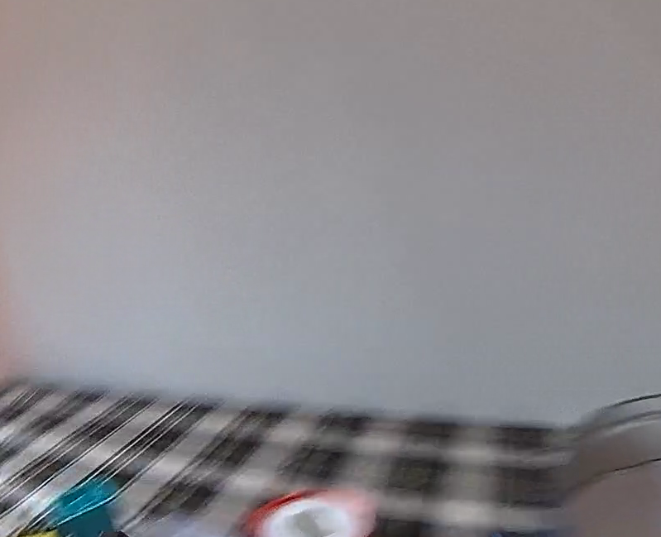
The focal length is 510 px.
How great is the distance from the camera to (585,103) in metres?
0.323

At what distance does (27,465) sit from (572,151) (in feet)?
1.576

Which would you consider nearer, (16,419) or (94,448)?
(94,448)

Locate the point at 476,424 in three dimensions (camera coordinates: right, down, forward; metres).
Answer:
(0.114, 0.117, 0.369)

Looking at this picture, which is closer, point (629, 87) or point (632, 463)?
point (632, 463)

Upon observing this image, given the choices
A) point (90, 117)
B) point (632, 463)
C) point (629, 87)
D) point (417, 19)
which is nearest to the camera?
point (632, 463)

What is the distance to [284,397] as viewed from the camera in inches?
16.90

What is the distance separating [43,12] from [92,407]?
438mm

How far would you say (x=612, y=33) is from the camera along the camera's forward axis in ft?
1.002

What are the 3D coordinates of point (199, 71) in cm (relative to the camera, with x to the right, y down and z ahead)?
(-10.7, -17.6, 40.8)

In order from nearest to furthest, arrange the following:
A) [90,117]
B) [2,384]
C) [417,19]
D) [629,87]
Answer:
[629,87], [417,19], [90,117], [2,384]

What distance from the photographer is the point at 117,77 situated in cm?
43.3

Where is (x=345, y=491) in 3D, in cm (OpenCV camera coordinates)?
(1.0, 13.6, 29.1)

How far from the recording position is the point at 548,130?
0.335m

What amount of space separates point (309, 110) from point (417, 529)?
306 mm

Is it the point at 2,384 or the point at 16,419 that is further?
the point at 2,384

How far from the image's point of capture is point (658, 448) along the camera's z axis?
255 millimetres

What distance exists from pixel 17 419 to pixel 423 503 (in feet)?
1.314

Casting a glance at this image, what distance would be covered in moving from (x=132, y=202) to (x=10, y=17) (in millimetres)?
314

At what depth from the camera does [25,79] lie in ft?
1.536

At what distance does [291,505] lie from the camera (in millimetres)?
242

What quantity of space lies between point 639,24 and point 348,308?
12.89 inches

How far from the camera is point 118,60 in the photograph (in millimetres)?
430
